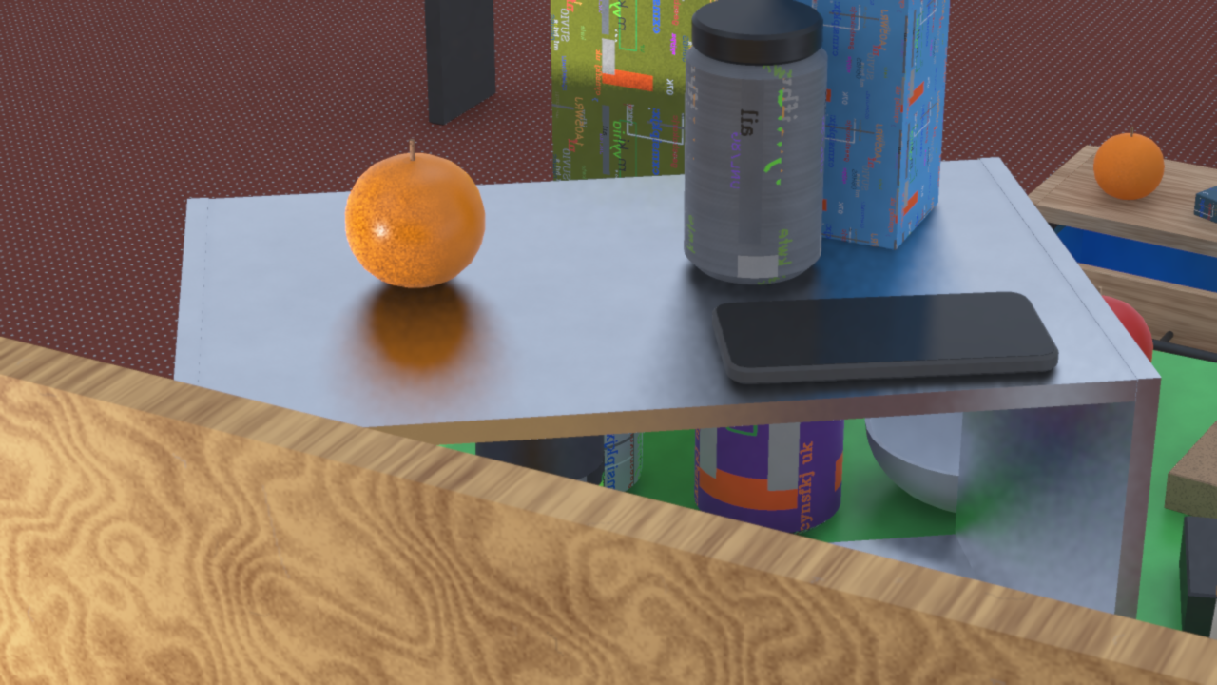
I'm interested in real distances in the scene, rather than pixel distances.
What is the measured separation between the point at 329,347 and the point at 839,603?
547mm

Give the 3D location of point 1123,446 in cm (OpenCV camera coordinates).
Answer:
(23.3, 4.7, 110.8)

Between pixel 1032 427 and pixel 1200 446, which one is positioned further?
pixel 1200 446

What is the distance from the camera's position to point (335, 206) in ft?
4.154

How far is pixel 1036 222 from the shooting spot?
1.243 m

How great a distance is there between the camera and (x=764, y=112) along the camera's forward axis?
3.715 feet

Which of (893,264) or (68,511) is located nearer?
(68,511)

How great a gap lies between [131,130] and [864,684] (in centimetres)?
408.4

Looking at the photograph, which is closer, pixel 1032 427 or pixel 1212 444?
pixel 1032 427

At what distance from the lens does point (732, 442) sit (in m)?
1.416

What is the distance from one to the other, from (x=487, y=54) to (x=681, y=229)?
3468mm

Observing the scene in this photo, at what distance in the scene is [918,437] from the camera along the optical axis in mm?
1524

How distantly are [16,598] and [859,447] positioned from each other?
86.3 centimetres

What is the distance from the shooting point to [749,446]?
1412 millimetres

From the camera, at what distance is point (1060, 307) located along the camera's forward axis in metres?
1.151

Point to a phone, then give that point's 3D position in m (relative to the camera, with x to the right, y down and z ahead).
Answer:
(881,338), at (0.123, -0.002, 1.103)

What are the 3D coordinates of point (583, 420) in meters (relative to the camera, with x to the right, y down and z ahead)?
(-0.011, 0.034, 1.057)

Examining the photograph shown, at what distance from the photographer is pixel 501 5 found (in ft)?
17.133
